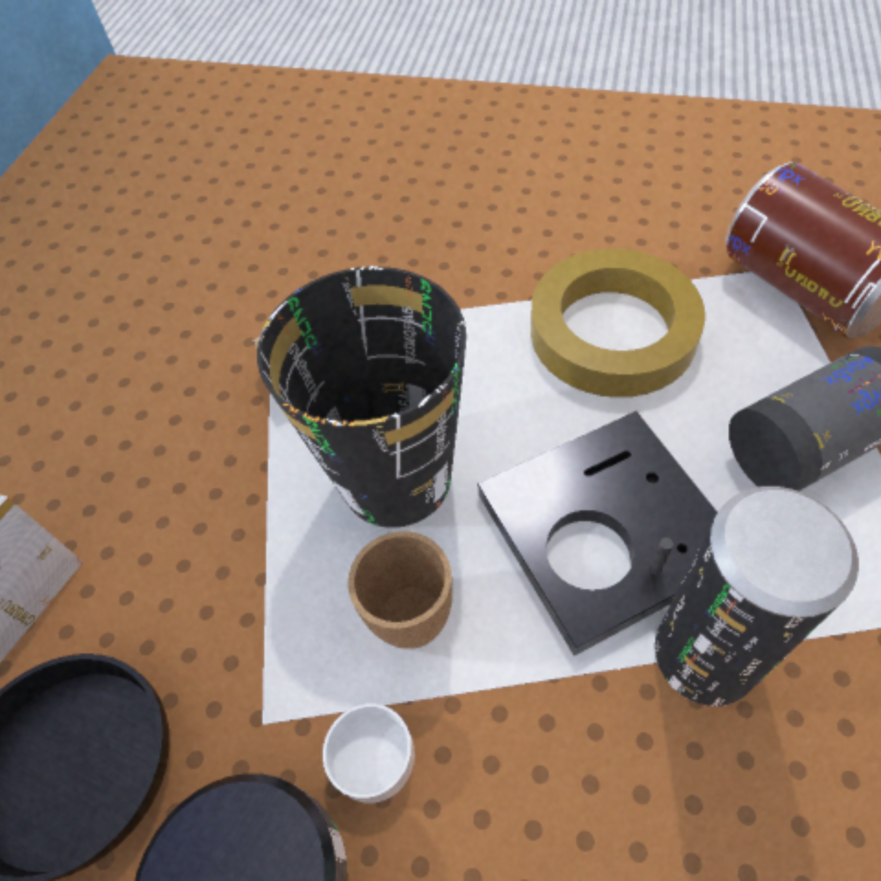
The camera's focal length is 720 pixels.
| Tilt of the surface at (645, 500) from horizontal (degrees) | 0 |
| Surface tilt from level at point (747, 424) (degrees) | 90 |
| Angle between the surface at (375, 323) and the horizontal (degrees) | 83 |
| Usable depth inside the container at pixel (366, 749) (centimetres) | 1.6 |
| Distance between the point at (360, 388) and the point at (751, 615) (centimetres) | 25.0 |
